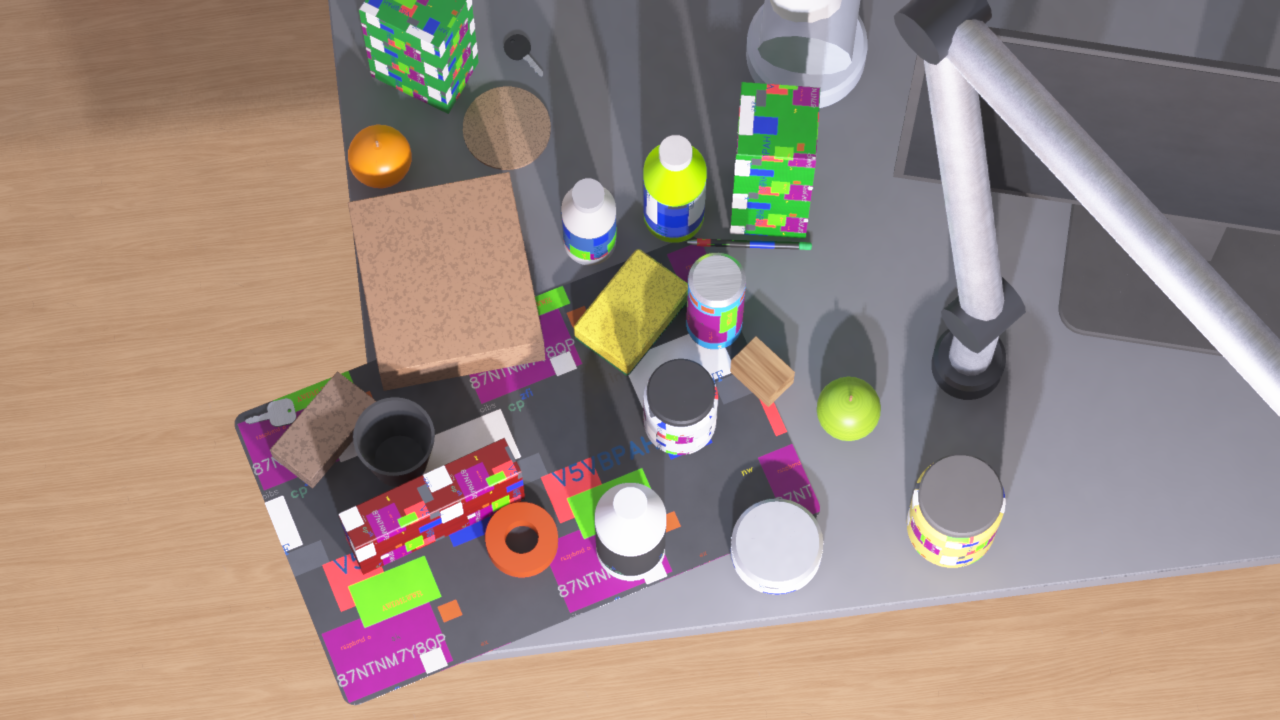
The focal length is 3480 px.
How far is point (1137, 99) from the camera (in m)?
2.961
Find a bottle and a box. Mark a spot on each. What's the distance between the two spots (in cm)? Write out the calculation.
Bottle: pixel (674, 190), depth ~ 322.1 cm
Box: pixel (775, 159), depth ~ 315.0 cm
Gap in the image plane ~ 9.4 cm
Depth gap = 322.1 - 315.0 = 7.1 cm
Total distance = sqrt(gap in the image plane**2 + depth gap**2) = sqrt(9.4**2 + 7.1**2) = 11.8 cm
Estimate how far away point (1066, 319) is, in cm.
331.0
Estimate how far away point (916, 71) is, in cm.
298.1
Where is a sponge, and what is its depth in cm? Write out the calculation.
Position in the image: (632, 312)
Edge pixels: (598, 355), (666, 269)
Span in the image = sqrt((666 - 598)**2 + (355 - 269)**2) = 110 px
Real span ~ 10.6 cm
Distance from the camera = focal length * real span / span in the image = 3480 * 10.6 / 110 = 335.3 cm
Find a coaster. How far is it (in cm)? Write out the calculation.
Position in the image: (506, 128)
Edge pixels: (463, 128), (550, 128)
Span in the image = 550 - 463 = 87 px
Real span ~ 8.4 cm
Distance from the camera = focal length * real span / span in the image = 3480 * 8.4 / 87 = 336.0 cm
